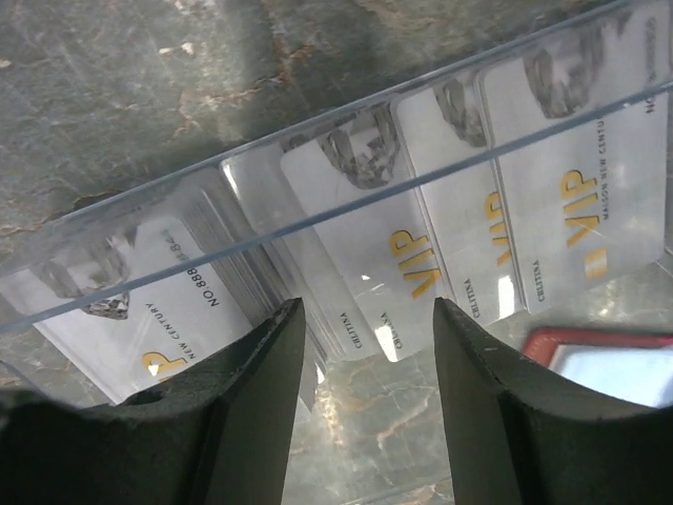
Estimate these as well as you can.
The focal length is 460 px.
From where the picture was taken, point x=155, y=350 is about 6 in away.
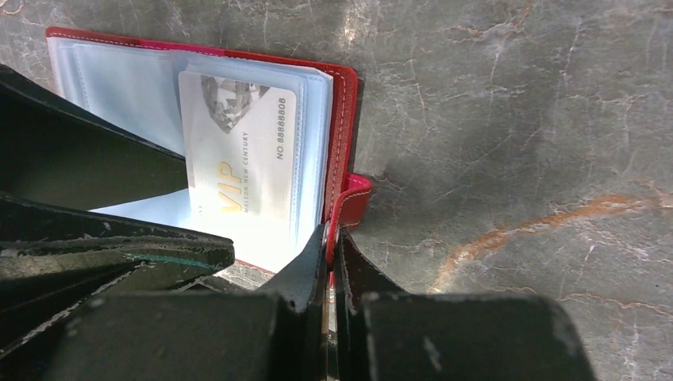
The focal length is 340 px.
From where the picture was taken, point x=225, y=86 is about 5 in away.
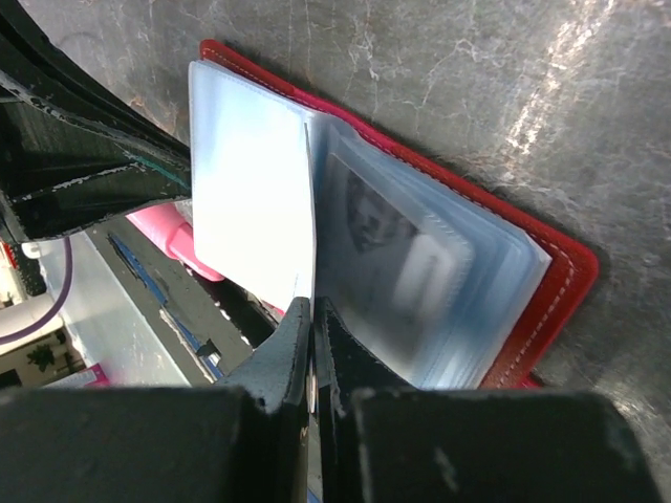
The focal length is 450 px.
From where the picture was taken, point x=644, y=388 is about 4 in away.
